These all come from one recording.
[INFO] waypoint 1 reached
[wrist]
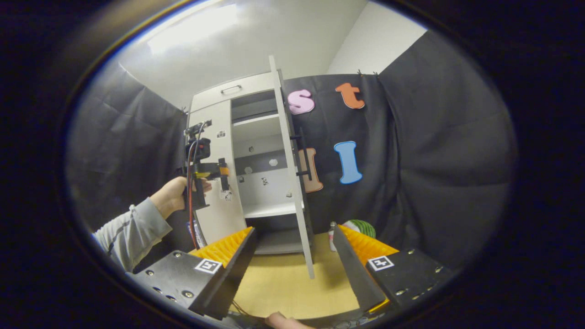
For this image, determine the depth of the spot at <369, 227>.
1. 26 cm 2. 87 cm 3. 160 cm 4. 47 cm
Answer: 1.
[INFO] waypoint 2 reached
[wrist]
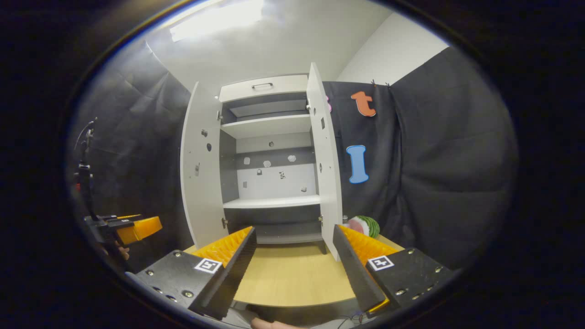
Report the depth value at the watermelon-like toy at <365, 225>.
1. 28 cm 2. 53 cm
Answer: 1.
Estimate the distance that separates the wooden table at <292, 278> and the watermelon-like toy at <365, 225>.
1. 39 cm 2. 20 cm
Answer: 2.
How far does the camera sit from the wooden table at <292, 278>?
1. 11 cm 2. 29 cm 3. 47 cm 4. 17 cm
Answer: 4.
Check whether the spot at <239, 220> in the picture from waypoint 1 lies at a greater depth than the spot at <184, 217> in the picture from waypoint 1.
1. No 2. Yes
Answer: 1.
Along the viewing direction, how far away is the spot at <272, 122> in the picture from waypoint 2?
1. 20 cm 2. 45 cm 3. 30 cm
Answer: 3.
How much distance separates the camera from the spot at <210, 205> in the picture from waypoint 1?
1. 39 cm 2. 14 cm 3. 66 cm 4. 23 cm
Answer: 4.
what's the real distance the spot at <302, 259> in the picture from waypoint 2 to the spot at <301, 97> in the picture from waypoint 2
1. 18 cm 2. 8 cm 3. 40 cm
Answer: 3.
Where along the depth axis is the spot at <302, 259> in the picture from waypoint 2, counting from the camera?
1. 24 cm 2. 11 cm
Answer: 1.
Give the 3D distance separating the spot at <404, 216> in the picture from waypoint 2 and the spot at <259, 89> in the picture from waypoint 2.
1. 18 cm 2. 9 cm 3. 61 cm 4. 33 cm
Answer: 3.
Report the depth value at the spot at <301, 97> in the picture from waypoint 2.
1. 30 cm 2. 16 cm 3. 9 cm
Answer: 1.
